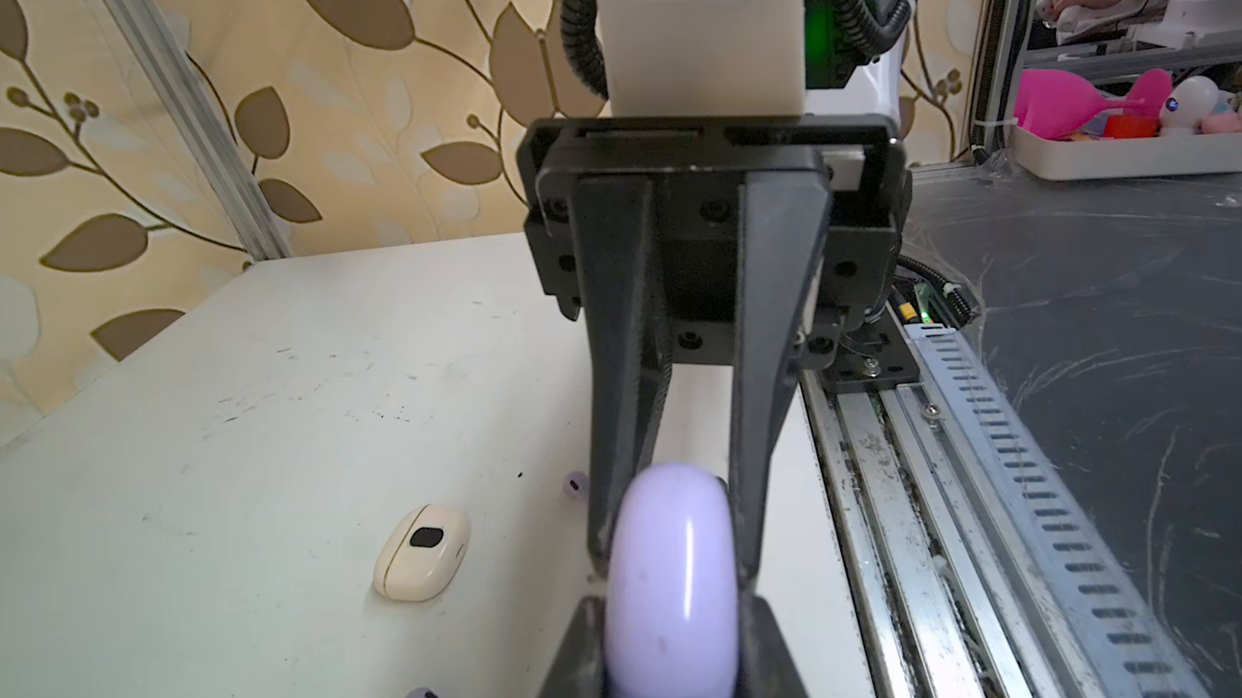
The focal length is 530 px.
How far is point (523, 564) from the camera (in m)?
0.30
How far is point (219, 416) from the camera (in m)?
0.46
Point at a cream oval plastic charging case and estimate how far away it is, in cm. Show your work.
Position in the image: (424, 549)
Endpoints: (390, 538), (456, 571)
Apparent span = √((456 − 390)² + (571 − 538)²) = 74 px
Actual span ≈ 4.2 cm
Distance = focal length × actual span / apparent span = 530 × 4.2 / 74 = 30.1 cm
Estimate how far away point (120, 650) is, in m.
0.29
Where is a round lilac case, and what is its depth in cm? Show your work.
Position in the image: (672, 581)
Endpoints: (605, 633), (737, 633)
Apparent span = 737 − 605 = 132 px
Actual span ≈ 1.9 cm
Distance = focal length × actual span / apparent span = 530 × 1.9 / 132 = 7.6 cm
